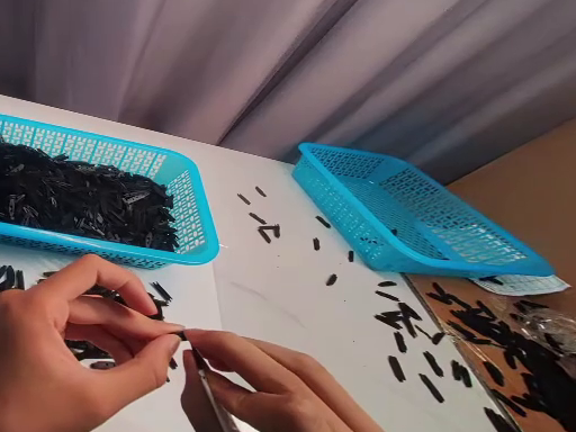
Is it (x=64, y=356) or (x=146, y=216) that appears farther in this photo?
(x=146, y=216)

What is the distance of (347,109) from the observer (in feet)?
1.958

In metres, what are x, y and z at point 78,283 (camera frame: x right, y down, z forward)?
(-0.087, 0.045, 0.147)

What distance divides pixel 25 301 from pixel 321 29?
0.516 metres

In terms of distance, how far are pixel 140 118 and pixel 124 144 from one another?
0.720 ft

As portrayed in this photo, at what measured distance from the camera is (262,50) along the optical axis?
0.474 metres

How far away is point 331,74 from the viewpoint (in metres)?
0.534

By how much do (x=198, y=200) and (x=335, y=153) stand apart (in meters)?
0.341

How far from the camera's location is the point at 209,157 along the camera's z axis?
564mm

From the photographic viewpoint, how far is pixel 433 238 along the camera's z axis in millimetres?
672

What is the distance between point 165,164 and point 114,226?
14.5 cm

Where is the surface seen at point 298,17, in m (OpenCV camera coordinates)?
(0.021, -0.307, 0.442)

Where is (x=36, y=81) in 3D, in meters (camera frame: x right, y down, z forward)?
(-0.345, -0.274, 0.421)

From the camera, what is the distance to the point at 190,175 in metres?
0.400

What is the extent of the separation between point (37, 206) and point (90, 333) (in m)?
0.150

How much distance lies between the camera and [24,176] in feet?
0.863

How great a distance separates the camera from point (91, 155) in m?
0.366

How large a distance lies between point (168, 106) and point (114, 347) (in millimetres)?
494

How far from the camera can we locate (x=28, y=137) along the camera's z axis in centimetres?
31.7

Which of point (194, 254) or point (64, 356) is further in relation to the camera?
point (194, 254)
